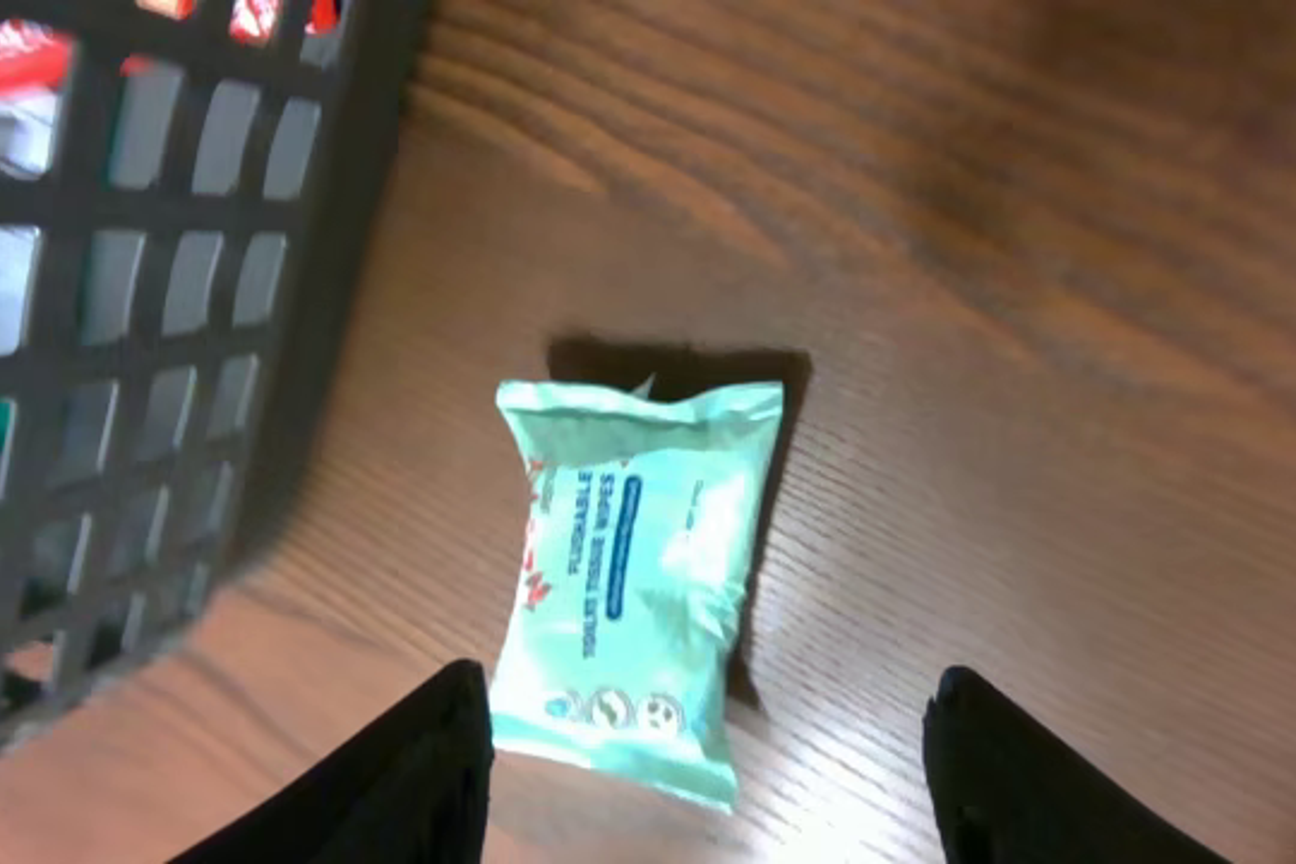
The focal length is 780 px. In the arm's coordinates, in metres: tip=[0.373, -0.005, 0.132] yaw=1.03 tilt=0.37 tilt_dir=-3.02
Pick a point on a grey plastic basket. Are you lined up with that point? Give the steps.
Grey plastic basket: pixel (202, 382)
Spot straight below the gripper: (819, 470)
Offset right in the picture ≈ -0.162 m
Offset up in the picture ≈ 0.027 m
Picture right, in the arm's axes = (cos(yaw), sin(yaw)) = (cos(1.03), sin(1.03)) = (0.515, 0.857)
Picture up, in the arm's axes = (-sin(yaw), cos(yaw)) = (-0.857, 0.515)
Move = offset right × picture right + offset up × picture up = -0.162 × (0.515, 0.857) + 0.027 × (-0.857, 0.515) = (-0.107, -0.125) m
Goal = tip + move = (0.373, -0.005) + (-0.107, -0.125) = (0.266, -0.130) m
Distance to move = √((-0.107)² + (-0.125)²) = 0.165 m
Lined up (within 0.02 m)? 0.165 ≥ 0.02, so no
